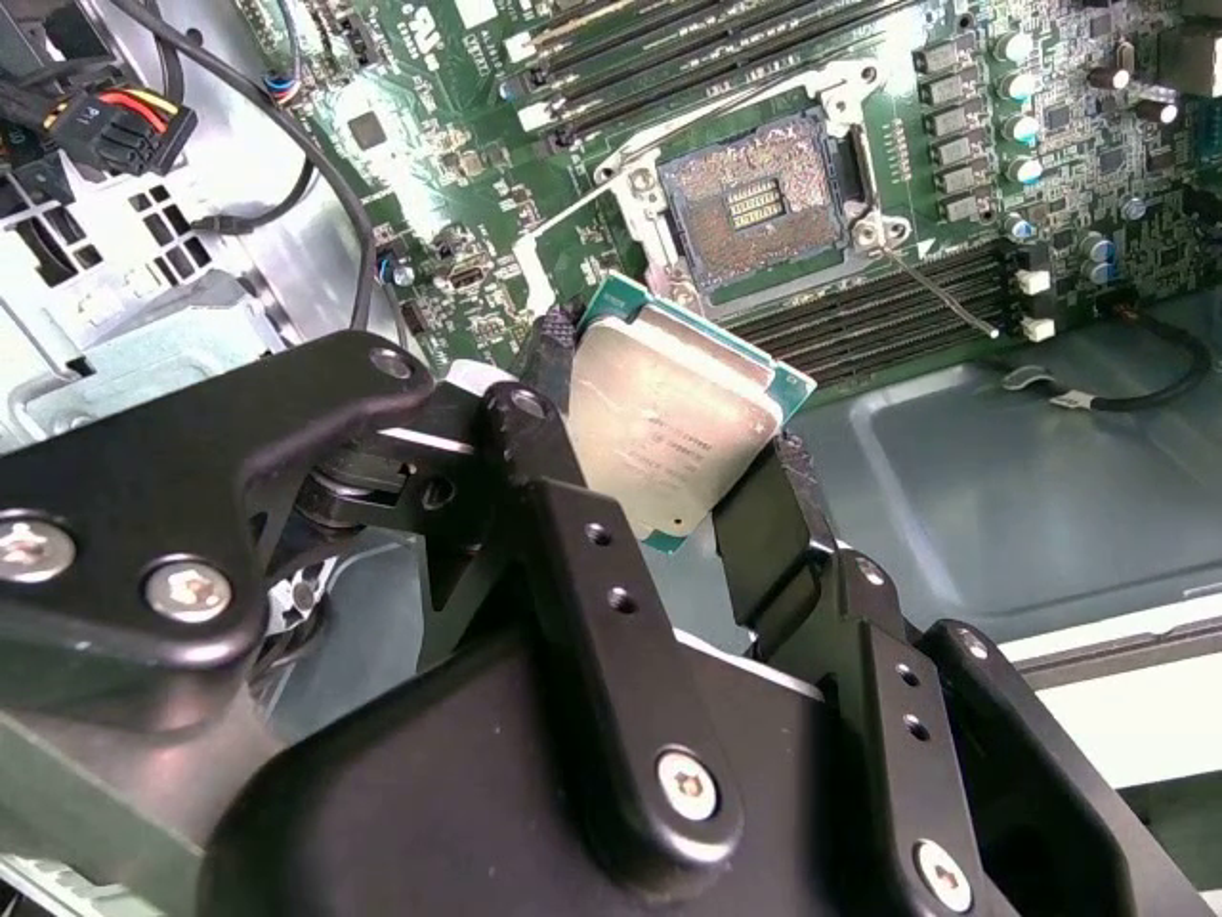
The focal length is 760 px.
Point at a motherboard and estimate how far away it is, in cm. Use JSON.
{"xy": [892, 190], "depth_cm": 27.1}
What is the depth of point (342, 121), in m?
0.265
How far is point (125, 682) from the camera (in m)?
0.057
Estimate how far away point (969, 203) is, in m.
0.267
